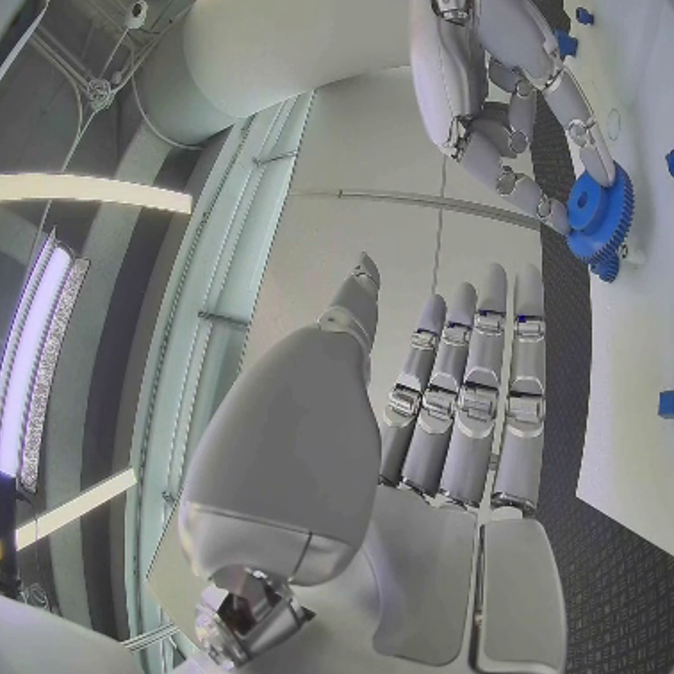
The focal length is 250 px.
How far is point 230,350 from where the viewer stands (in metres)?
1.498

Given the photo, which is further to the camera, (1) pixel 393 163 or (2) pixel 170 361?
(2) pixel 170 361

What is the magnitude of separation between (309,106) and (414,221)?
130.0 cm

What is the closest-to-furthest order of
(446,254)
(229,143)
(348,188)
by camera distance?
(446,254)
(348,188)
(229,143)

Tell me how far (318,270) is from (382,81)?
1.164m

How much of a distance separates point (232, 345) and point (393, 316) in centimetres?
104.8

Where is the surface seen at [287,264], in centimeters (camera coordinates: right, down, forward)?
(-27.8, -32.7, 134.4)

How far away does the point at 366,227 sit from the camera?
1129 millimetres

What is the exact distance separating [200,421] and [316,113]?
1.922m

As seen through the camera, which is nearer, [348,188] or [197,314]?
[348,188]

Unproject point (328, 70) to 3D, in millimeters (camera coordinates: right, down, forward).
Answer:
(-73, -1364, 1210)

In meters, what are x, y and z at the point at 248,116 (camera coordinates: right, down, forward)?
(-0.735, -1.431, 1.618)

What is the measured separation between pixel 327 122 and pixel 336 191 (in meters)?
0.556

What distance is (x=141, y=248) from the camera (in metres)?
1.391

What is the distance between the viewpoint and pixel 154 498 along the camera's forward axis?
4.293ft

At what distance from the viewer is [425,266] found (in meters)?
0.947

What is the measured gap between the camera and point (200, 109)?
1230 mm

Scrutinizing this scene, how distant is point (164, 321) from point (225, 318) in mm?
416

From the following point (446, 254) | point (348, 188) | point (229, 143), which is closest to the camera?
point (446, 254)

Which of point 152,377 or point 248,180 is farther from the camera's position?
point 248,180

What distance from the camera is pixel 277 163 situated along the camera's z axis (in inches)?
64.62

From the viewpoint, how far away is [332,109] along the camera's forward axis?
4.695 ft

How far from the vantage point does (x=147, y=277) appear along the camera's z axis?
56.60 inches
